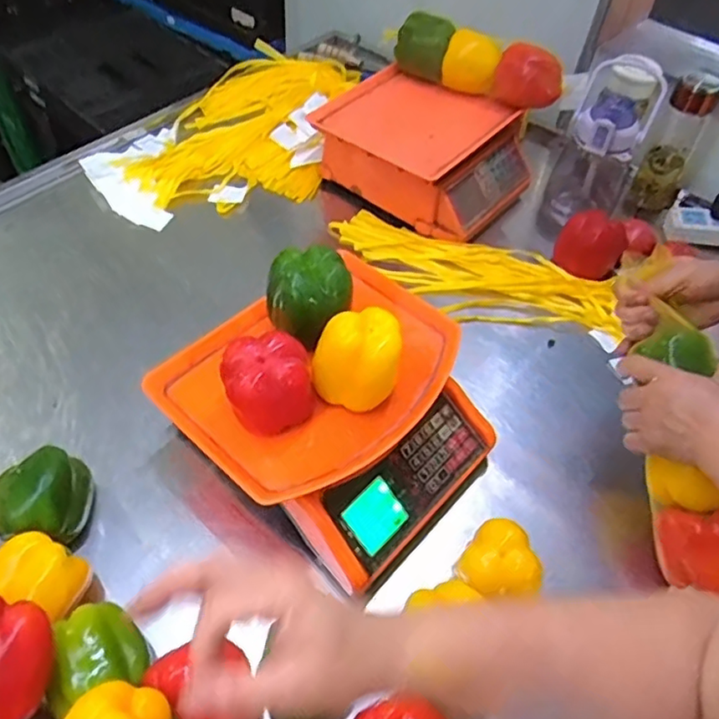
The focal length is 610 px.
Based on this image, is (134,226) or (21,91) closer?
(134,226)

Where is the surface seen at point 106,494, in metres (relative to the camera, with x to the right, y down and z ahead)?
(-0.267, 0.143, 0.642)

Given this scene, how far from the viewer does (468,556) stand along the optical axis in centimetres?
56.1

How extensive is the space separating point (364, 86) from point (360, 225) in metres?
0.251

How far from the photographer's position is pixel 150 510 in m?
0.630

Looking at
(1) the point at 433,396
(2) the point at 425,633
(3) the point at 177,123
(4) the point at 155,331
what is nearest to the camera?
(2) the point at 425,633

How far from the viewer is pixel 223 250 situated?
0.896 metres

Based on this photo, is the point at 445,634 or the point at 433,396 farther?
the point at 433,396

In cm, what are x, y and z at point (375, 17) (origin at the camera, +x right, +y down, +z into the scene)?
(3.6, -74.9, 133.2)

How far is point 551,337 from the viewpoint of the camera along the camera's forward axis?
33.03 inches

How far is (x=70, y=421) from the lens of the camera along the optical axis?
695 mm

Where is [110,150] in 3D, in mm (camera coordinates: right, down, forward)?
(-416, -349, 1016)

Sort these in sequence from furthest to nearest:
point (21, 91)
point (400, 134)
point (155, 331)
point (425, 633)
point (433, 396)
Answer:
point (21, 91) → point (400, 134) → point (155, 331) → point (433, 396) → point (425, 633)

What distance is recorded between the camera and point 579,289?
0.874 meters

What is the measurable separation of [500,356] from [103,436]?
49.9cm

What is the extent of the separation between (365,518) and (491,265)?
1.540 feet

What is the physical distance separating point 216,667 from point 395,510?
1.079 ft

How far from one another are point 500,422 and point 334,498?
26.1cm

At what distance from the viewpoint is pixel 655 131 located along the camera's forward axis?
97.0cm

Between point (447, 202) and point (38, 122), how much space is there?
1.239 m

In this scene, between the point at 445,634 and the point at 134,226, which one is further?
the point at 134,226

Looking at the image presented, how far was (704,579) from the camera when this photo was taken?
575mm

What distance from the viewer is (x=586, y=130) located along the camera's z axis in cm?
87.2
